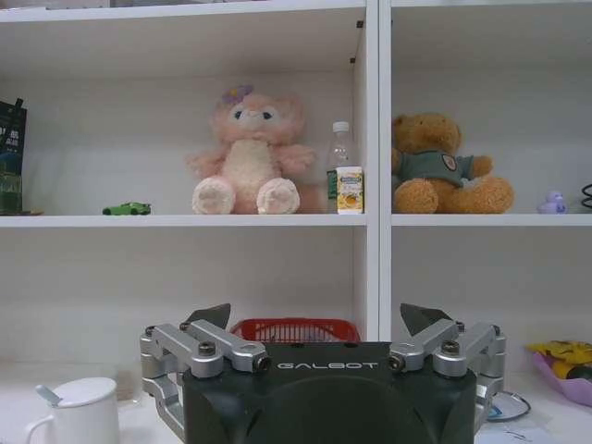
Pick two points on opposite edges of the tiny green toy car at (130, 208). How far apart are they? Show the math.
Real span ≈ 8.1 cm
Opposite edges: (104, 208), (151, 208)
Span in the image = 151 - 104 = 47 px
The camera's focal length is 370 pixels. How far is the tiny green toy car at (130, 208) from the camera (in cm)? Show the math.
Depth = focal length * real span / span in the image = 370 * 8.1 / 47 = 63.8 cm
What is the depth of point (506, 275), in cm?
80.2
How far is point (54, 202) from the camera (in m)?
0.85
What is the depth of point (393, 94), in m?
0.80
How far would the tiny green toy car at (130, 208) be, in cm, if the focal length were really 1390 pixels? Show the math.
Depth = focal length * real span / span in the image = 1390 * 8.1 / 47 = 239.6 cm
